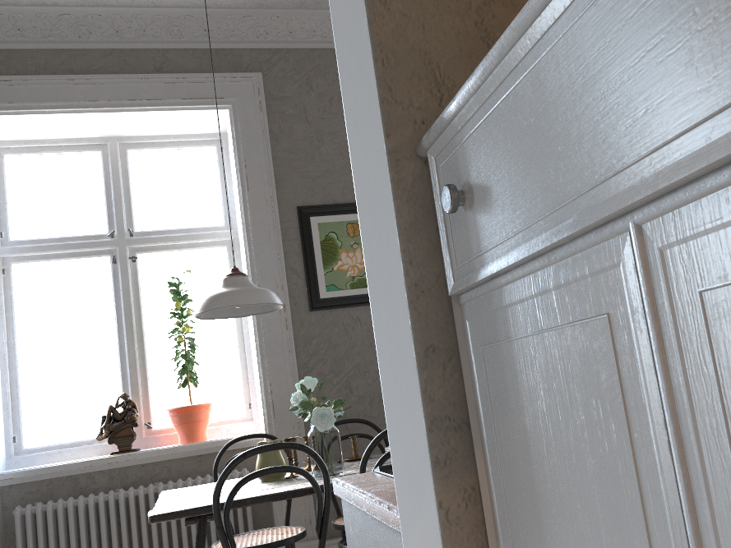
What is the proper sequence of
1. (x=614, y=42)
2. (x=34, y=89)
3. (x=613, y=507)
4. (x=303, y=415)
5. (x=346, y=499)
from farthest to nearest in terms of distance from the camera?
(x=34, y=89)
(x=303, y=415)
(x=346, y=499)
(x=613, y=507)
(x=614, y=42)

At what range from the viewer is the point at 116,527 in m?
3.87

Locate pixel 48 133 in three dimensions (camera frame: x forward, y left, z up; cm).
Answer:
(434, 181, 81)

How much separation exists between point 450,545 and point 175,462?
143 inches

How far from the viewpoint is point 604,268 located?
0.47m

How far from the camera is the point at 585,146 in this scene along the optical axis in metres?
0.47

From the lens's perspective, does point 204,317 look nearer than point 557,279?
No

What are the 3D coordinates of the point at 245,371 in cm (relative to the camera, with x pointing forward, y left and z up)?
(442, 72, -59)

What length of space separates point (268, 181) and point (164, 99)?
28.7 inches

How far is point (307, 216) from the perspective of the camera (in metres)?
4.26

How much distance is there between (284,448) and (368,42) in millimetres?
1842

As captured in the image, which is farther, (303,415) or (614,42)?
(303,415)

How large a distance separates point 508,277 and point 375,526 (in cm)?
81

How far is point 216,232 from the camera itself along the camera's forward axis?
4.52m

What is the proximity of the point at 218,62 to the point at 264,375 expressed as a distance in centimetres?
184

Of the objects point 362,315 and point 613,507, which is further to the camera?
point 362,315

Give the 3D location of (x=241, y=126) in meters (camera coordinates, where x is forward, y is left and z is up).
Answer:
(4.26, 0.71, 0.85)

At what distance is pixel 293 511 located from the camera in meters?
3.92

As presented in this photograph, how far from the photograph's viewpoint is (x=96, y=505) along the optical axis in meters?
3.96

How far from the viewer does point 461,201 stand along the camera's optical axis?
0.68 metres

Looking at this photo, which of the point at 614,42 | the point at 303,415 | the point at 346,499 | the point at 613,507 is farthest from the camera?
the point at 303,415

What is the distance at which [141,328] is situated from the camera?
435 cm

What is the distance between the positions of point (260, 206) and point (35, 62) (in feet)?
4.67
